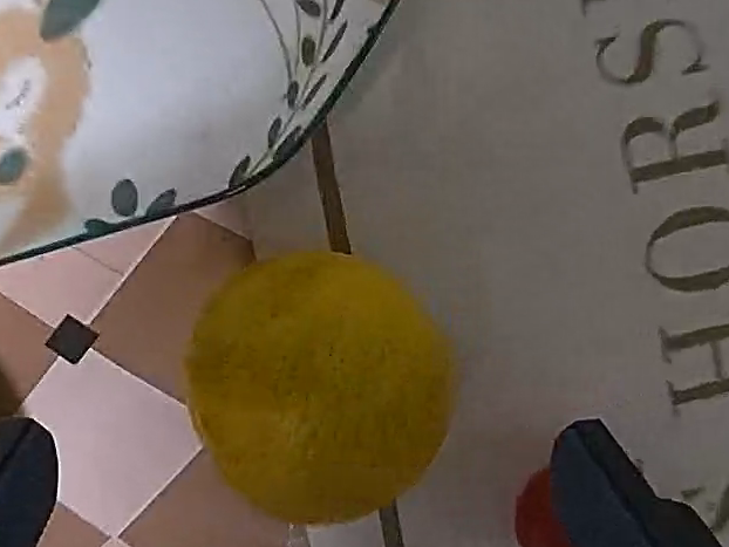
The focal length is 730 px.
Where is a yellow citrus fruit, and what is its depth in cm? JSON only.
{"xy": [321, 376], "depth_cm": 13.2}
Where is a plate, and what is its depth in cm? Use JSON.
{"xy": [22, 122], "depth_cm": 20.3}
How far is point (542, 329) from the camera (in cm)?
16.6
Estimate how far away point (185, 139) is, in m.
0.18
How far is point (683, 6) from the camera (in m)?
0.16
